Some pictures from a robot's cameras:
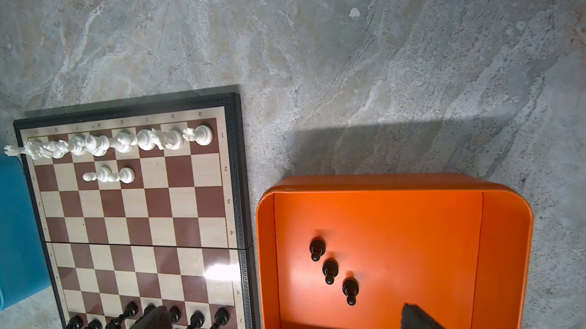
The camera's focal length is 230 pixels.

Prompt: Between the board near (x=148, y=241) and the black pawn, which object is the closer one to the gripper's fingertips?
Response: the board

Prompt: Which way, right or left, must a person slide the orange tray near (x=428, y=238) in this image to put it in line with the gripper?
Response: left

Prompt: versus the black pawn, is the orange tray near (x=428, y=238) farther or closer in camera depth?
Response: closer

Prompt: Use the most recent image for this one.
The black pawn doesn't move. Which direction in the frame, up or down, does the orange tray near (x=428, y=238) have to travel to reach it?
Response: down

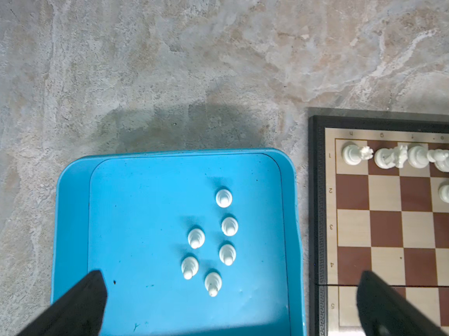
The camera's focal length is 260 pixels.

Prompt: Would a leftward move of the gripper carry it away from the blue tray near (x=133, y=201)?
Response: no

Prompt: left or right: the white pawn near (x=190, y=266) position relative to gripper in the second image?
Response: left

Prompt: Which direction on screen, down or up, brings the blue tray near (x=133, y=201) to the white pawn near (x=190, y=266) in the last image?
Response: down

